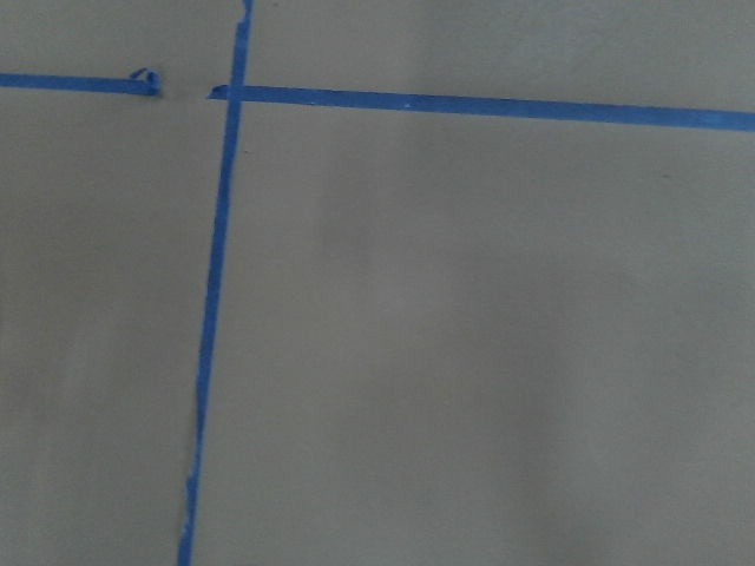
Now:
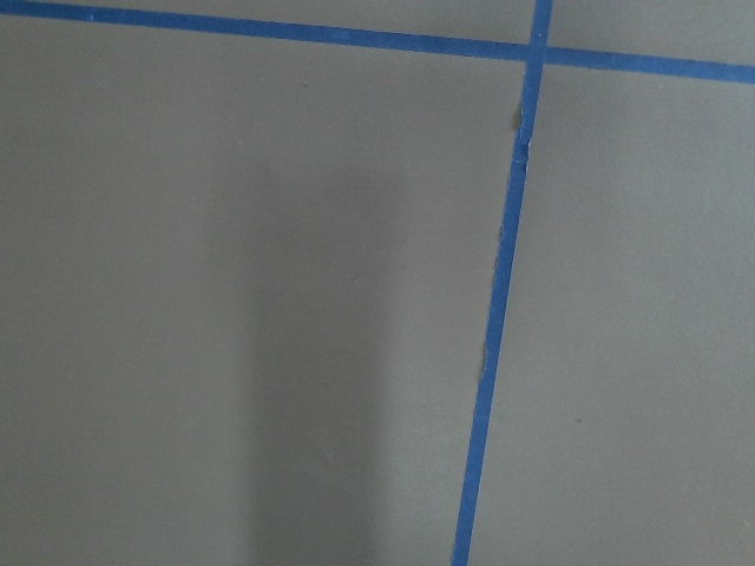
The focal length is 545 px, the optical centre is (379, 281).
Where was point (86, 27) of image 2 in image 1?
[404, 117]
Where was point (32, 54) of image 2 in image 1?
[341, 146]
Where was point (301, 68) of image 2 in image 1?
[662, 156]
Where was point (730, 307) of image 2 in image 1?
out of view
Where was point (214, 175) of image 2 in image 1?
[552, 276]
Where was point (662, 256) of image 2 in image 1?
out of view
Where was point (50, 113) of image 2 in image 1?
[359, 209]
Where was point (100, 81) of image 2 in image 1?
[419, 174]
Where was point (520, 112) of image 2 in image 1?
out of view
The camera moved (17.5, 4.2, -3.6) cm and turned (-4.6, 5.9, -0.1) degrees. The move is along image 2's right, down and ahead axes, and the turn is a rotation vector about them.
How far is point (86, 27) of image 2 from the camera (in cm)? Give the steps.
In image 1: (404, 117)
Lens distortion: small
With the camera's turn undone = (404, 117) rotated by (4.6, -5.9, 0.1) degrees = (348, 68)
Shift in x = 348 - 86 = 262 px
Pixels from centre = 348 - 379 = -31 px
Depth = (focal length * move right - pixels from centre * move ahead) / shift = (545 * 17.5 - (-31) * (-3.6)) / 262 = (9537.5 - 111.6) / 262 = 9425.9 / 262 = 36.0 cm
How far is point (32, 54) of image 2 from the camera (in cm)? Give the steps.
In image 1: (341, 146)
Lens distortion: small
With the camera's turn undone = (341, 146) rotated by (4.6, -5.9, 0.1) degrees = (283, 96)
Shift in x = 283 - 32 = 251 px
Pixels from centre = 283 - 379 = -96 px
Depth = (focal length * move right - pixels from centre * move ahead) / shift = (545 * 17.5 - (-96) * (-3.6)) / 251 = (9537.5 - 345.6) / 251 = 9191.9 / 251 = 36.6 cm
